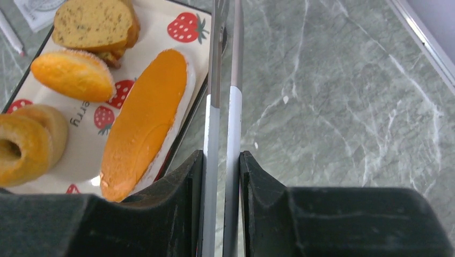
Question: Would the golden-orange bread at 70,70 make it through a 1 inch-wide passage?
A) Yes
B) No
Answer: B

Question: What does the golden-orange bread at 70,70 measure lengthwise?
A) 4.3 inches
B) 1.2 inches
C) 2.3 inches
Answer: A

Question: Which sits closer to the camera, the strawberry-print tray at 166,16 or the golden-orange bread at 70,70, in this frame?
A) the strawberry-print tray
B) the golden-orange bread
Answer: B

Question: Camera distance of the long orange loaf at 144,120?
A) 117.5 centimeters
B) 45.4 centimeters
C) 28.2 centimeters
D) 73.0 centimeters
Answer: C

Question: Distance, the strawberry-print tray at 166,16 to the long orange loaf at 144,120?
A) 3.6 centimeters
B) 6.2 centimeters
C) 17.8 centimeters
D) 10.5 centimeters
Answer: C

